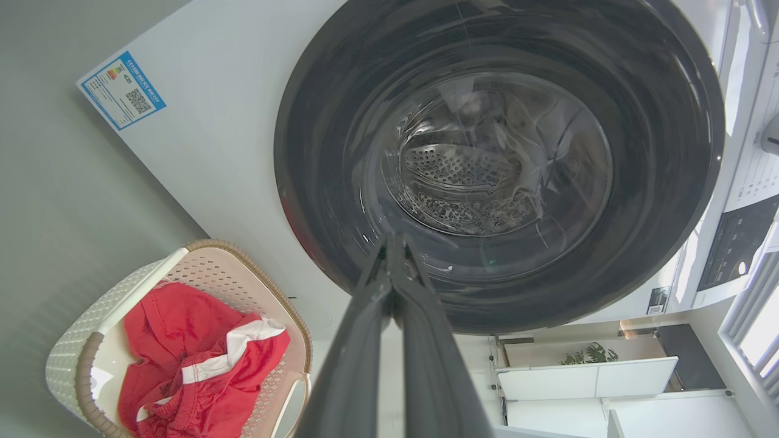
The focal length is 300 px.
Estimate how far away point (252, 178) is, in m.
0.449
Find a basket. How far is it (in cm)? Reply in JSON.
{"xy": [76, 376], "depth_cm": 25.1}
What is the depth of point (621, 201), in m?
0.347
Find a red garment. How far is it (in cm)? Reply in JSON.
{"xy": [185, 367], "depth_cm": 39.7}
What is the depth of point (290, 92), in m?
0.343
